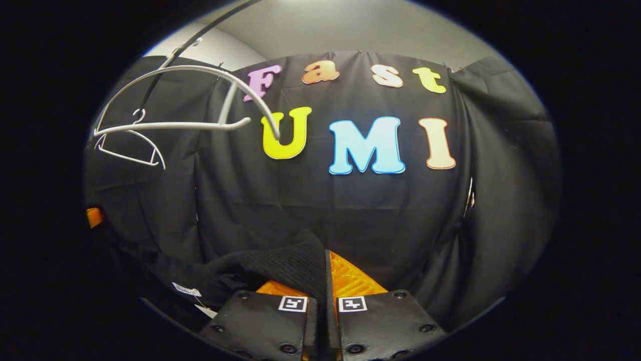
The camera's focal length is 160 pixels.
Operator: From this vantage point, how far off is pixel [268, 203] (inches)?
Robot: 30.5
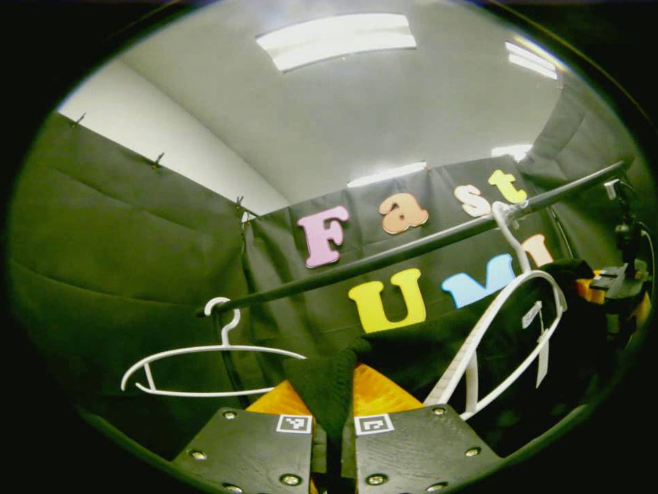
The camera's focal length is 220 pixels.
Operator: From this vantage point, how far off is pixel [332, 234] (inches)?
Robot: 45.7
